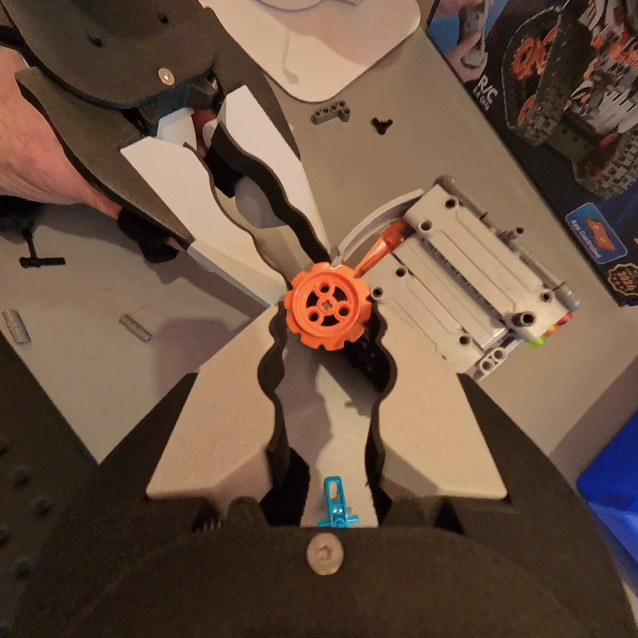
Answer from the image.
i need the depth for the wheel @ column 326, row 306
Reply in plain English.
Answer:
It's 14.3 centimetres away.
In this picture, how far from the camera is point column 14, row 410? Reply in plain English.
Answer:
Roughly 19.1 centimetres.
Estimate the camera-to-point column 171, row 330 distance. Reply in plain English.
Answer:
Roughly 22.7 centimetres from the viewpoint.
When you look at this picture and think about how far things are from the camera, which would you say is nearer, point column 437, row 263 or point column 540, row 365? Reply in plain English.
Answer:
Going with point column 437, row 263.
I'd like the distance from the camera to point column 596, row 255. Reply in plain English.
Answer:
I'd say 27.1 centimetres.
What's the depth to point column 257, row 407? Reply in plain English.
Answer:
The camera is 8.0 centimetres from point column 257, row 407.
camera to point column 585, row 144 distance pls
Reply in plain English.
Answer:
24.1 centimetres.
